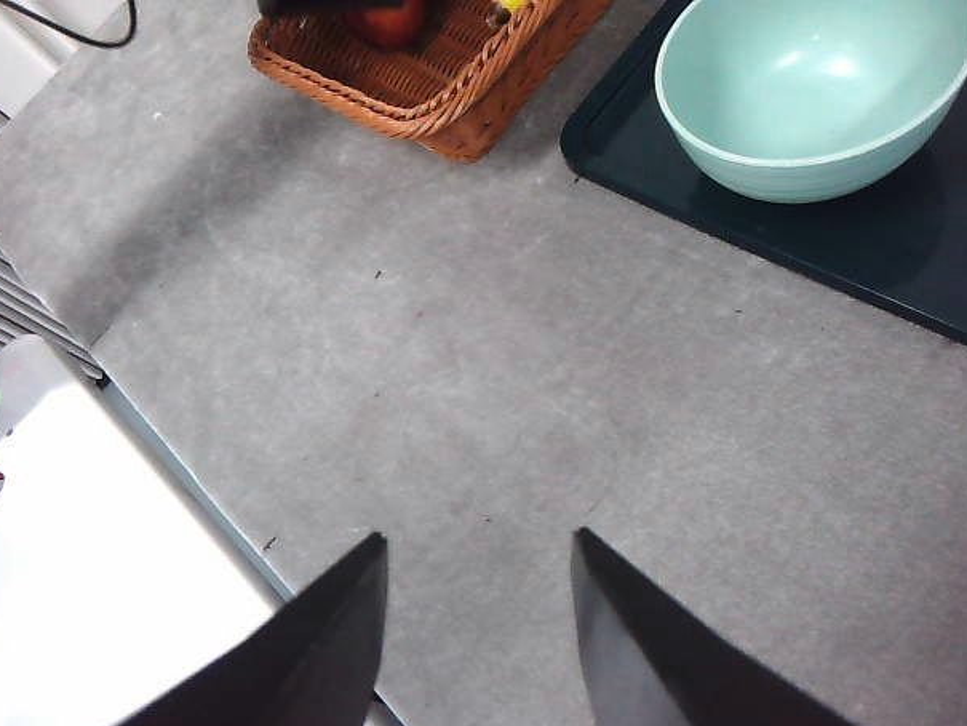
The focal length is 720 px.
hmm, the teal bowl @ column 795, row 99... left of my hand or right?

right

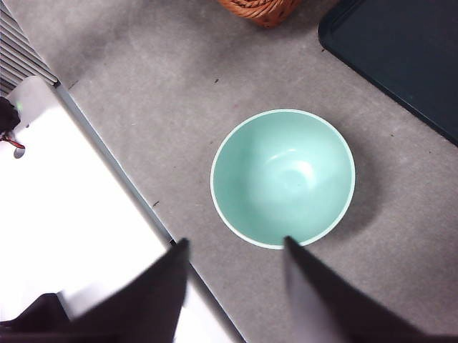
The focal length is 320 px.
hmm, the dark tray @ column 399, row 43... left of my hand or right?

right

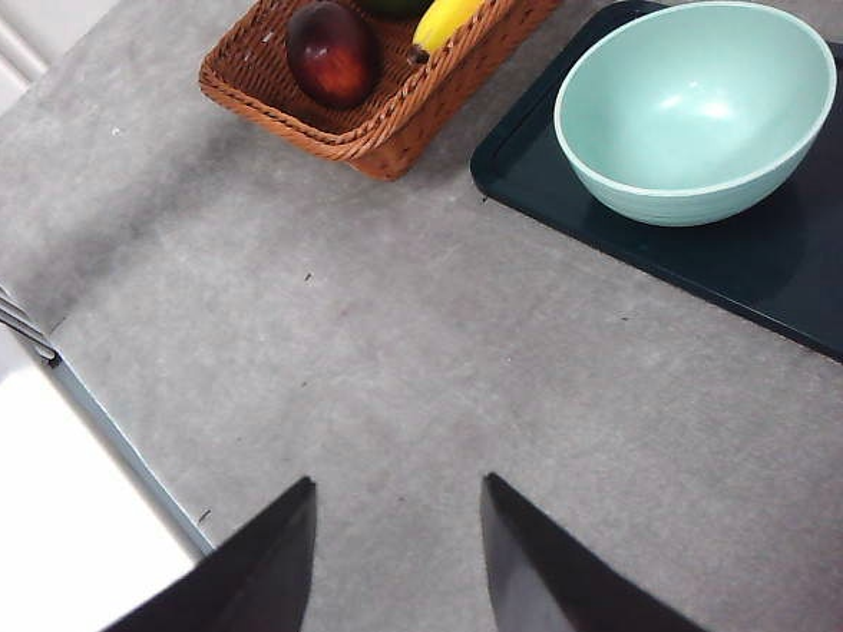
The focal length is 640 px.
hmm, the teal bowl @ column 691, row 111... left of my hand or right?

right

